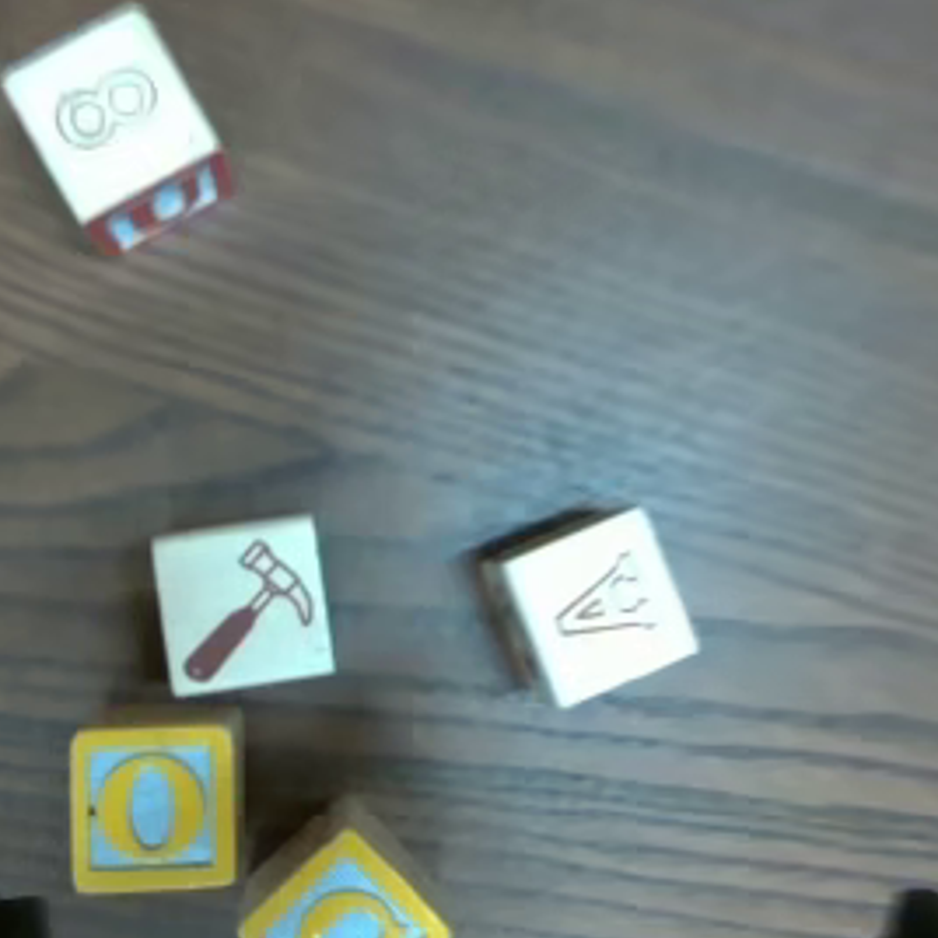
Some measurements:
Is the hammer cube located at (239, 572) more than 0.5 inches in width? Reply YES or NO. YES
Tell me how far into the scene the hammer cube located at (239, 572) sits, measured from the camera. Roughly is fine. 21 centimeters from the camera.
